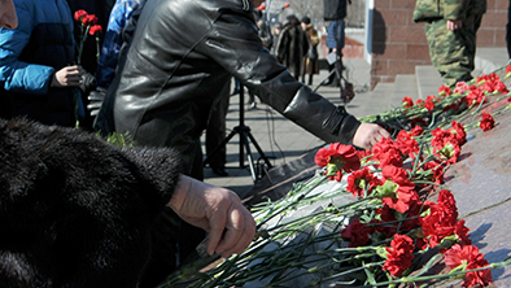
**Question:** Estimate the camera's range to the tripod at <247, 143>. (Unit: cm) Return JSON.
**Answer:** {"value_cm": 429}

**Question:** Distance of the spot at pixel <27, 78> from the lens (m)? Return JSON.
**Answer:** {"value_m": 3.30}

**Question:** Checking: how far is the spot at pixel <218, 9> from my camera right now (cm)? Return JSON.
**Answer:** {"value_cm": 259}

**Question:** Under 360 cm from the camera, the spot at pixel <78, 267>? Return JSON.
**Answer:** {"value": true}

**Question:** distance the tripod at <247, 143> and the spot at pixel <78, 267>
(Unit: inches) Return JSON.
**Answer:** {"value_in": 111}

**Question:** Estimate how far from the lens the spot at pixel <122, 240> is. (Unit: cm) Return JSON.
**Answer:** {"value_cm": 154}

